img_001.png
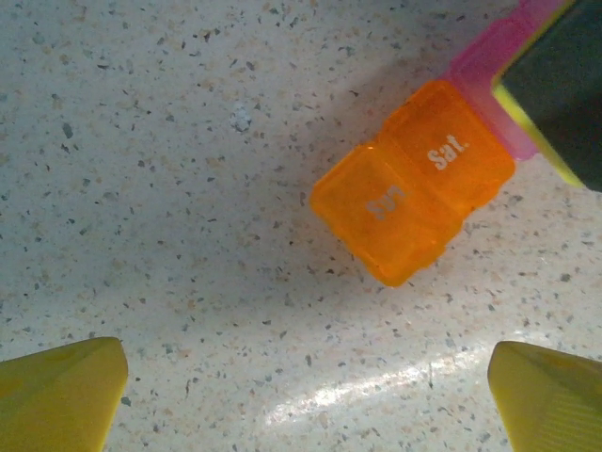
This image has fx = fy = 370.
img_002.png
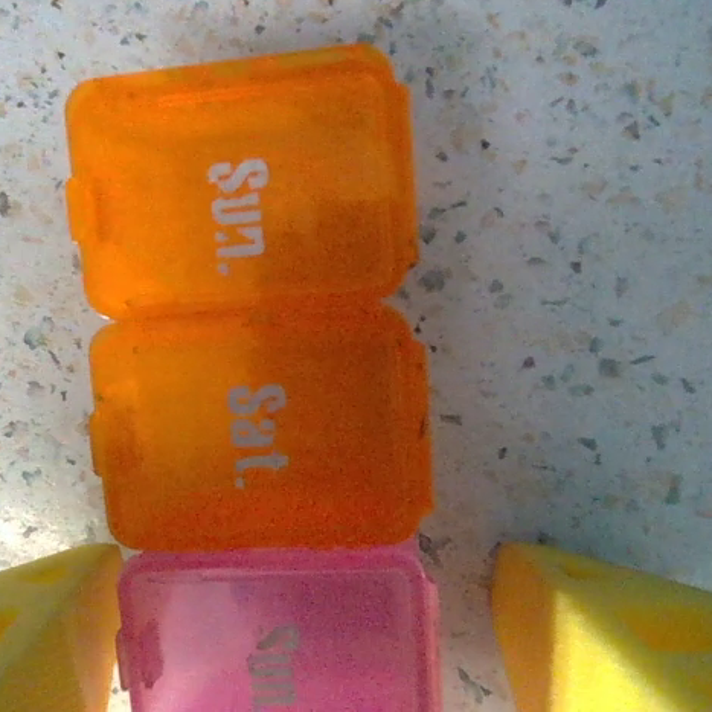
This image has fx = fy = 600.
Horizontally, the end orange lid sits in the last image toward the left.
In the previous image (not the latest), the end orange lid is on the right.
